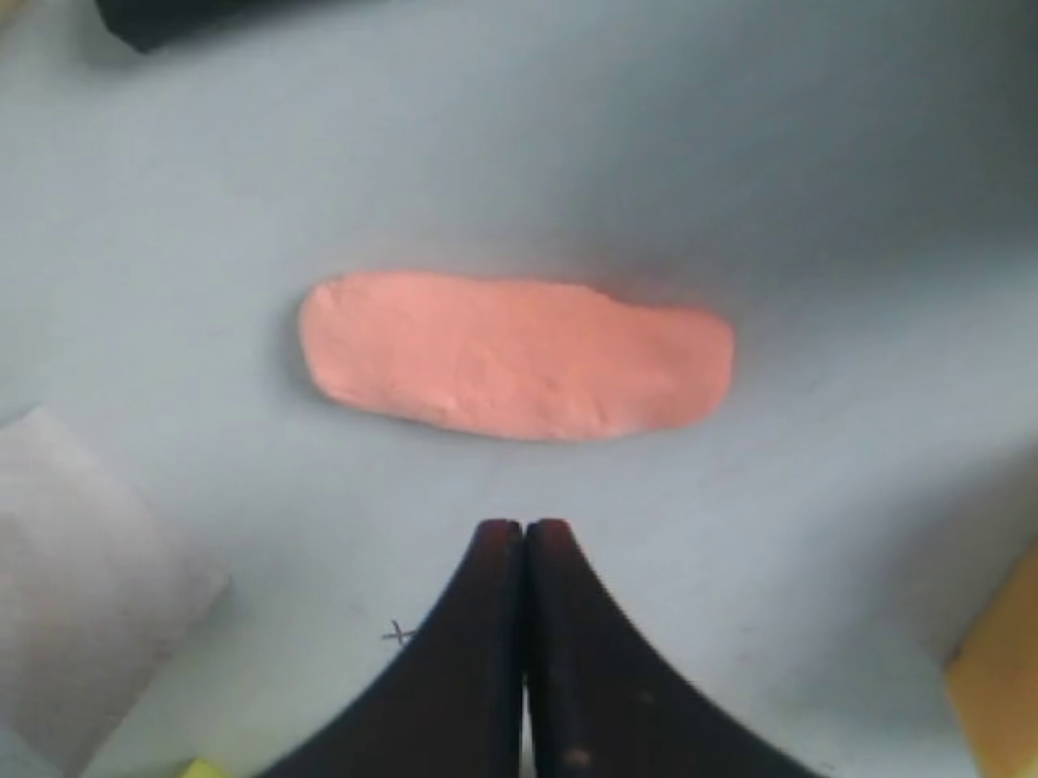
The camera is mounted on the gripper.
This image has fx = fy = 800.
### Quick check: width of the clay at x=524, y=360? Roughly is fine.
About 0.03 metres across.

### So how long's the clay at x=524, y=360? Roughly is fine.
Maybe 0.08 metres.

